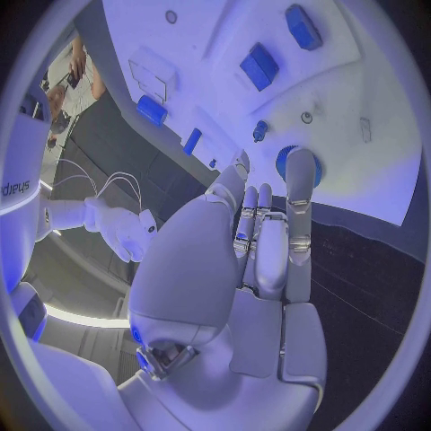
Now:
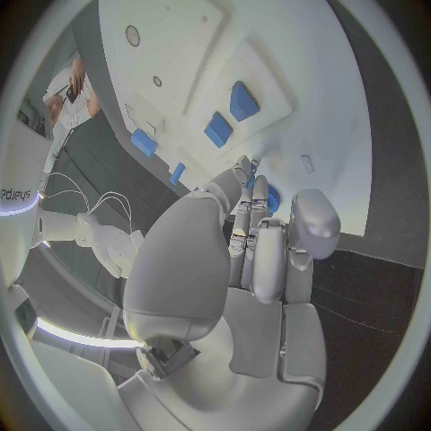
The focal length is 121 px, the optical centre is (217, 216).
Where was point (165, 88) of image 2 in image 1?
[182, 23]
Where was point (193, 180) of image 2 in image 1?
[210, 152]
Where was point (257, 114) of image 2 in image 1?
[316, 50]
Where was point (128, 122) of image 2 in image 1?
[133, 87]
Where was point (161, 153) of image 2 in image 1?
[171, 123]
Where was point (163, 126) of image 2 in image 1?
[176, 82]
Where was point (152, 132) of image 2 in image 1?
[162, 90]
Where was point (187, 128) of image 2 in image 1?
[208, 79]
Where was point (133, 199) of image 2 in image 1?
[143, 180]
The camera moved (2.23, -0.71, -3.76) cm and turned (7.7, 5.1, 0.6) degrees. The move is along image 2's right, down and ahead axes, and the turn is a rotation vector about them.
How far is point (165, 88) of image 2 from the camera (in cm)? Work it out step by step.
Same point in image 1: (182, 23)
Lens distortion: too large to triangulate
Depth by eye ≈ 10.0 cm
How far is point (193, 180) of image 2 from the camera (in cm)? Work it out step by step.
Same point in image 1: (210, 152)
Lens distortion: too large to triangulate
Depth by eye ≈ 28.6 cm
